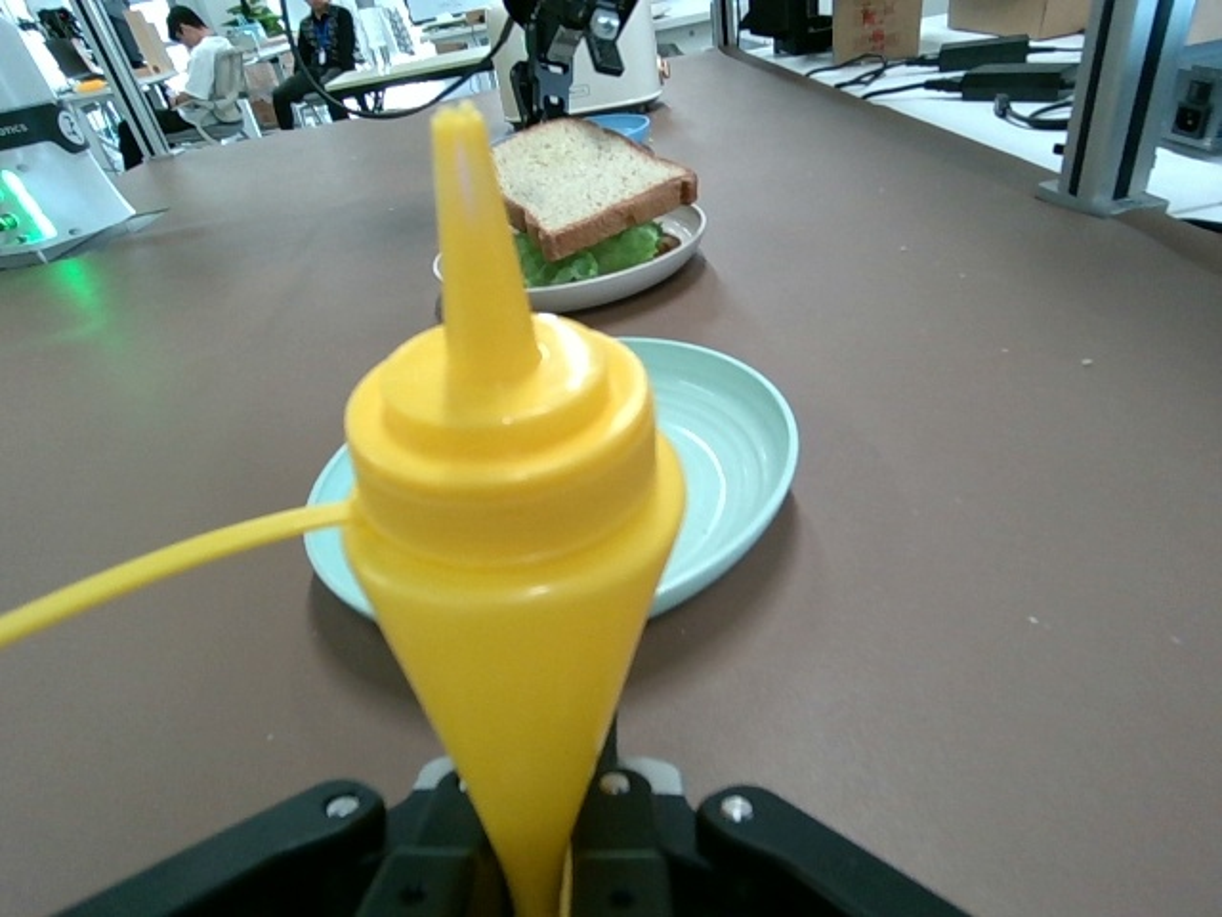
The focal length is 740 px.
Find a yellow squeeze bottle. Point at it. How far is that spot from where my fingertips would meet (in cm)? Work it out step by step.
Where the fingertips would meet: pixel (567, 731), depth ≈ 16.4 cm
Yellow squeeze bottle: pixel (510, 530), depth ≈ 7.8 cm
Ahead = object depth - fingertip depth = 7.8 - 16.4 = -8.6 cm
Right of the fingertips ≈ 0.0 cm
Down from the fingertips ≈ -5.3 cm
Straight-line distance = √(ahead² + right² + down²) = √((-8.6)² + 0.0² + (-5.3)²) = 10.1 cm
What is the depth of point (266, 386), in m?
0.467
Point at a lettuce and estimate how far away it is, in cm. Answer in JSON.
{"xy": [634, 247], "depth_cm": 48.8}
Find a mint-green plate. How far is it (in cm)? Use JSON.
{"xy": [728, 421], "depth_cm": 32.7}
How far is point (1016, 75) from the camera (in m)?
0.788
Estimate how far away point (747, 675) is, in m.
0.228
